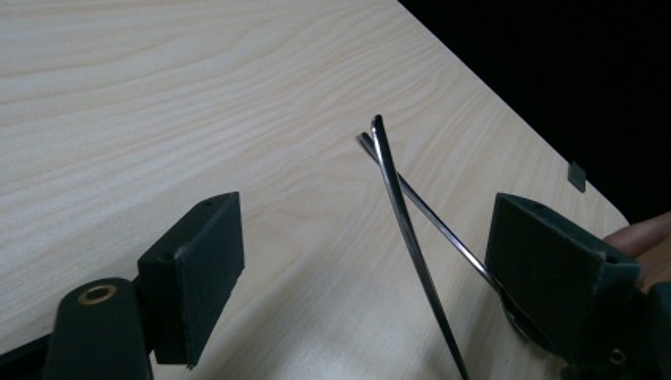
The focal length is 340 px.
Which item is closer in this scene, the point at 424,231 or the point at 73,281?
the point at 73,281

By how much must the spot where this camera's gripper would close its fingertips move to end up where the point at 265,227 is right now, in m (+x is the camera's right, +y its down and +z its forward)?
(-0.043, 0.010, 0.049)

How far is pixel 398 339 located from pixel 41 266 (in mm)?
145

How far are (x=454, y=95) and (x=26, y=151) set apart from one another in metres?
0.326

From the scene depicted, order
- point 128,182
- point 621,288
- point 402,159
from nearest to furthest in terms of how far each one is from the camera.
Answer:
point 621,288, point 128,182, point 402,159

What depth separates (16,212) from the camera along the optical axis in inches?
4.70

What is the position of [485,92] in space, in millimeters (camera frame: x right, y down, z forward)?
(166, -109, 381)

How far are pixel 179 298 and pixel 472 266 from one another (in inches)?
7.57

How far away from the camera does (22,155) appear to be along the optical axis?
130 mm

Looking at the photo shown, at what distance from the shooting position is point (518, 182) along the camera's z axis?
30.5 centimetres

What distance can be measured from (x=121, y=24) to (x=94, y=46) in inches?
0.99

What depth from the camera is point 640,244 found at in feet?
0.637

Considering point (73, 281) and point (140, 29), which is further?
point (140, 29)

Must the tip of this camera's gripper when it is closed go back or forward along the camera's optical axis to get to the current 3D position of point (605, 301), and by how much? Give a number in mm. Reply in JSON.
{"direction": "back", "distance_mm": 46}

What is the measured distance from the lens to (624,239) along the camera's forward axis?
19.8cm

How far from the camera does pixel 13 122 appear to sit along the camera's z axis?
0.134 metres

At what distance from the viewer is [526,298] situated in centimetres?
8.5

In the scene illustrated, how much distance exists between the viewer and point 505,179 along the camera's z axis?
0.296m

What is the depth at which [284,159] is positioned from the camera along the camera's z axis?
19.1 centimetres

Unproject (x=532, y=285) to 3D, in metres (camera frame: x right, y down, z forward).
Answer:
(0.048, 0.023, 0.083)

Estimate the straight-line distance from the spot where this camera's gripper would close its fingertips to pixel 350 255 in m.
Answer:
0.069

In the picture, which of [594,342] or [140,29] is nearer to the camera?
[594,342]

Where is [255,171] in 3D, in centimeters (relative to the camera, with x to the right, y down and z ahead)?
(-4.1, -1.0, 17.8)

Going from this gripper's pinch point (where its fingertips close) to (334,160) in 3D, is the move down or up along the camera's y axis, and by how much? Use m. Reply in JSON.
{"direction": "up", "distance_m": 0.026}

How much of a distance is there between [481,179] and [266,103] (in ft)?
0.591

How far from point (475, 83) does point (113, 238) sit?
37.7 centimetres

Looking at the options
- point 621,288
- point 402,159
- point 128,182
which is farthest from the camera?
point 402,159
